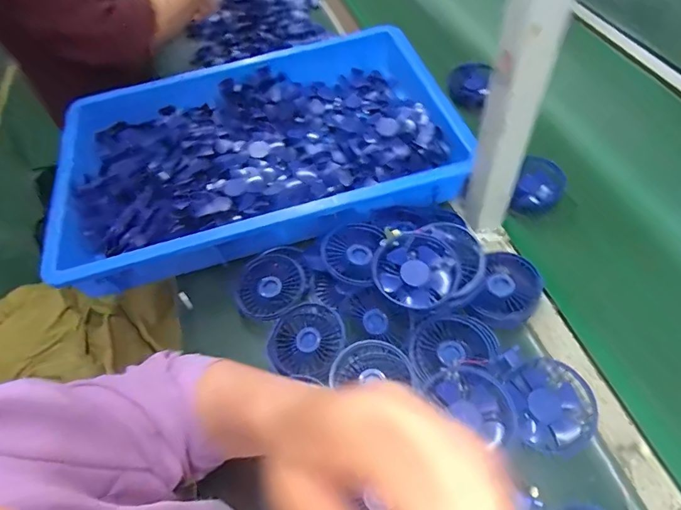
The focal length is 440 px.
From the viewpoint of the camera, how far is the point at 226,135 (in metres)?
0.667

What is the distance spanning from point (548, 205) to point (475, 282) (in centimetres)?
21.5

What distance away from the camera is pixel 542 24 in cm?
35.6

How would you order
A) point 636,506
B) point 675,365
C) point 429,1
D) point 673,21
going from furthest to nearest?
point 429,1 > point 673,21 > point 675,365 > point 636,506

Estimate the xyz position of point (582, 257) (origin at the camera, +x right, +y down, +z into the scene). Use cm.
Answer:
(36.5, 0.3, 66.0)

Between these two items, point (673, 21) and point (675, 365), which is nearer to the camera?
point (675, 365)

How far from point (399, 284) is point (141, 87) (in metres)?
0.538

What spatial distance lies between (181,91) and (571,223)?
65.5 cm

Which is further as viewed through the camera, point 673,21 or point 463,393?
point 673,21

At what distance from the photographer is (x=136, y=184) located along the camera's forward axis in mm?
603

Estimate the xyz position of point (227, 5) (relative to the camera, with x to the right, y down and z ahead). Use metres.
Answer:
(-0.214, -0.470, 0.823)

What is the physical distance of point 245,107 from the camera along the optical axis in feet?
2.385

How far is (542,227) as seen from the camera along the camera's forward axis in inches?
26.22

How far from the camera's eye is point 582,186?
2.062 feet

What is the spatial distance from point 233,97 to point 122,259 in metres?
0.347

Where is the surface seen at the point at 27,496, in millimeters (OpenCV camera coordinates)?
(-191, 147, 266)

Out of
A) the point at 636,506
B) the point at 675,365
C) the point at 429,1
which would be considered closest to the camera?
the point at 636,506

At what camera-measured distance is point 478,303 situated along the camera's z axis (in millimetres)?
469

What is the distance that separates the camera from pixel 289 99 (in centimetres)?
69.6

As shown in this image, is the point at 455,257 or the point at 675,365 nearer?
the point at 455,257

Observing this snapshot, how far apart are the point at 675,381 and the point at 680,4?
0.670 metres

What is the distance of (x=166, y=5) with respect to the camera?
2.746ft

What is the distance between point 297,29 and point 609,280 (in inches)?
27.67
